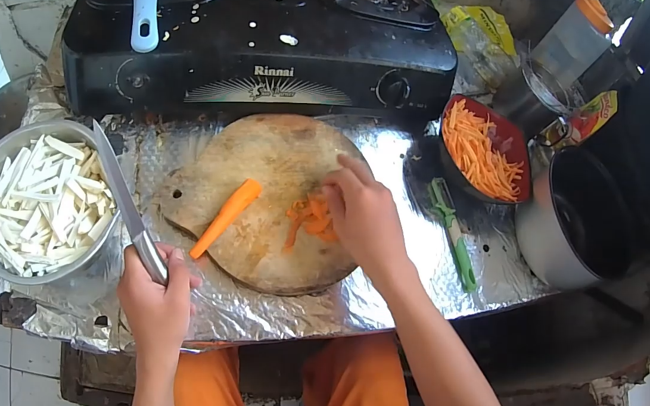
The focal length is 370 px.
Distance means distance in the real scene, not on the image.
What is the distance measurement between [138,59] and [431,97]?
0.422 m

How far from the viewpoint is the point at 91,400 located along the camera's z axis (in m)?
0.722

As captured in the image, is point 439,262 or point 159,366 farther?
point 439,262

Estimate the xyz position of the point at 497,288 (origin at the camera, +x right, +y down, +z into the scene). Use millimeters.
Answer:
(265, 129, 504)

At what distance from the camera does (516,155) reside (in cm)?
55.5

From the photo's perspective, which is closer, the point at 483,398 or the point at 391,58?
the point at 483,398

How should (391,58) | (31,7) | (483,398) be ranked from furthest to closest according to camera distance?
(31,7) > (391,58) > (483,398)

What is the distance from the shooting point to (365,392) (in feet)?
1.504

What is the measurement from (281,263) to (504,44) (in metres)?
0.779

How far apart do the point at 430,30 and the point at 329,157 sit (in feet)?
0.924

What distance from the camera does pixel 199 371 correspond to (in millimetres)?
392

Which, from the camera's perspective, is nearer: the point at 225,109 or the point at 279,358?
the point at 225,109

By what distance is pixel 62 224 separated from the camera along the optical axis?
31.4cm

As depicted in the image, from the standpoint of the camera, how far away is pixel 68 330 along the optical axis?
32.2 centimetres

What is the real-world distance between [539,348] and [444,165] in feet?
3.238

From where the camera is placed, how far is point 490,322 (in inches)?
44.46

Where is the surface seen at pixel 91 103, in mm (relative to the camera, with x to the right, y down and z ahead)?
(-319, -137, 415)

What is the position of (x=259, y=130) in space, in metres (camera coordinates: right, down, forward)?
(-0.087, -0.096, 0.472)

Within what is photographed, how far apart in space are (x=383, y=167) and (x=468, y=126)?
0.162 metres

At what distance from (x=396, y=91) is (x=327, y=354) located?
0.441m

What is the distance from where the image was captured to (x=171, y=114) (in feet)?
1.536

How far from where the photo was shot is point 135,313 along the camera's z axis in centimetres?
30.2

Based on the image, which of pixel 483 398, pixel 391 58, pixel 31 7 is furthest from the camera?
pixel 31 7
